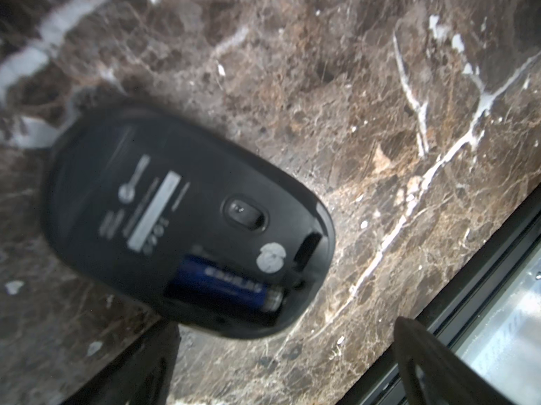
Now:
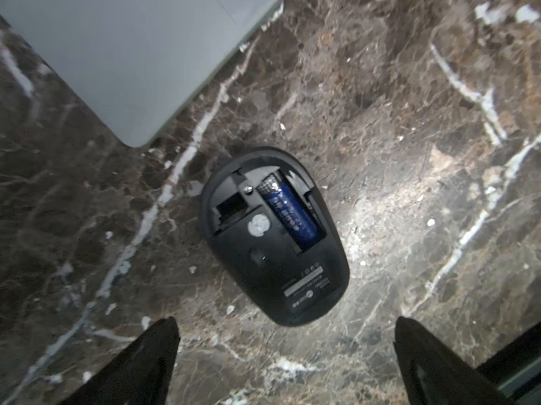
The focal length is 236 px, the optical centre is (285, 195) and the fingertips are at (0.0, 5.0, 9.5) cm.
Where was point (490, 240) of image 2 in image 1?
[402, 244]
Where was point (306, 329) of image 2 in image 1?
[217, 356]
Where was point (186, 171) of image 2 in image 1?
[16, 96]
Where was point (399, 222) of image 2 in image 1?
[337, 222]
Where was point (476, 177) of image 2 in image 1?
[403, 184]
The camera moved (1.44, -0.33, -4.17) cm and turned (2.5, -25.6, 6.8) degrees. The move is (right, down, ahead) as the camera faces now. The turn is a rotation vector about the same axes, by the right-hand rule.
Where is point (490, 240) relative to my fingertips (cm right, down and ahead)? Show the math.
Match in image 1: (402, 244)
Lens distortion: small
With the camera's turn undone = (402, 244) rotated by (-2.5, 25.6, -6.8) degrees = (600, 251)
Shift in x = 600 - 490 = 110 px
Pixels from centre = 600 - 285 = 315 px
Depth = (focal length * move right - pixels from centre * move ahead) / shift = (236 * 1.44 - 315 * (-4.17)) / 110 = (339.84 - (-1313.55)) / 110 = 1653.39 / 110 = 15.0 cm
Right of the camera ~ 13.1 cm
Down from the camera ~ 2.7 cm
From the fingertips = (right, down, depth) - fingertips = (13.1, 2.7, 15.0) - (0.0, 5.0, 9.5) = (13.1, -2.3, 5.5) cm
Between the fingers? no
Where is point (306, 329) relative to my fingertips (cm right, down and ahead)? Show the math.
Match in image 1: (217, 356)
Lens distortion: small
With the camera's turn undone = (217, 356) rotated by (-2.5, 25.6, -6.8) degrees = (345, 371)
Shift in y = 371 - 329 = 42 px
Pixels from centre = 371 - 195 = 176 px
Depth = (focal length * move down - pixels from centre * move ahead) / shift = (236 * (-0.33) - 176 * (-4.17)) / 42 = (-77.88 - (-733.92)) / 42 = 656.04 / 42 = 15.6 cm
Right of the camera ~ 1.4 cm
Down from the camera ~ 8.3 cm
From the fingertips = (right, down, depth) - fingertips = (1.4, 8.3, 15.6) - (0.0, 5.0, 9.5) = (1.4, 3.3, 6.1) cm
Between the fingers? no
